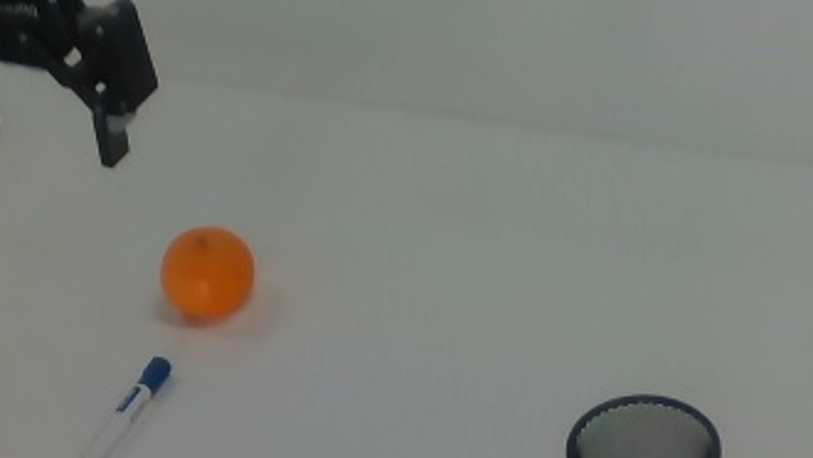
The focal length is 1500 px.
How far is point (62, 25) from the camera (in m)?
0.835
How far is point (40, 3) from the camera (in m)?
0.831
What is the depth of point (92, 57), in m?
0.863
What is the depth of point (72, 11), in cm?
83.9
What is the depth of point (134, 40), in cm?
84.5
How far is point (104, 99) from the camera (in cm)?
85.7
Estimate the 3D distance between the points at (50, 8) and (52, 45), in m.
0.025
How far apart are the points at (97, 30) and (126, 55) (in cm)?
2.4
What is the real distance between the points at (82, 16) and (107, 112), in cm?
5.9
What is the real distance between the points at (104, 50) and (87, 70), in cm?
3.1
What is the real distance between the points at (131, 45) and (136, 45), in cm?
0.5
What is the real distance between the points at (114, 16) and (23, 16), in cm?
5.6
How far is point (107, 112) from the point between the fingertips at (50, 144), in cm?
6.9
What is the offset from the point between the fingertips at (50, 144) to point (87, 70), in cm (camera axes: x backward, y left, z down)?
5.3, -3.4, -4.1
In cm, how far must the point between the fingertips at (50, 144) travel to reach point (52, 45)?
8.5
